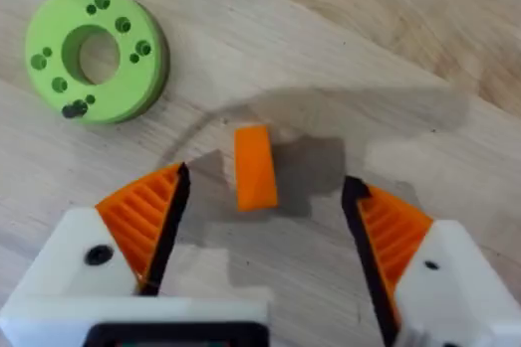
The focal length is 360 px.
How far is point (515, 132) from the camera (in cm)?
25.7
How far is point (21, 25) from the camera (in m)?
0.251
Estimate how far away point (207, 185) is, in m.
0.263
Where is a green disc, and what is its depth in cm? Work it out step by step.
Location: (84, 12)
Edge pixels: (26, 56), (167, 56)
Apparent size = 167 - 26 = 141 px
True size ≈ 9.0 cm
Depth = focal length × true size / apparent size = 360 × 9.0 / 141 = 23.0 cm
